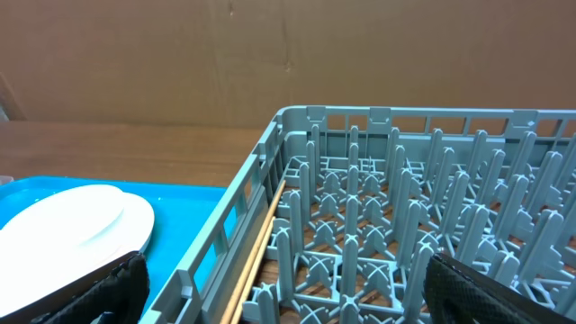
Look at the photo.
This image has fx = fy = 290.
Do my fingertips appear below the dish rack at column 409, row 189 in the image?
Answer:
Yes
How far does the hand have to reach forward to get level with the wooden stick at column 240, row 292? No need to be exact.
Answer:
~11 cm
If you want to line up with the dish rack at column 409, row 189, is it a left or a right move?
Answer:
Right
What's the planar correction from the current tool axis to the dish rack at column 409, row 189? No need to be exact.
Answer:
Right by 13 cm; down by 8 cm
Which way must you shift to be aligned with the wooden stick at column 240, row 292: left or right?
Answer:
Left
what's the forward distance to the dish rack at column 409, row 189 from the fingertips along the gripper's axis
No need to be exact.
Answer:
~19 cm
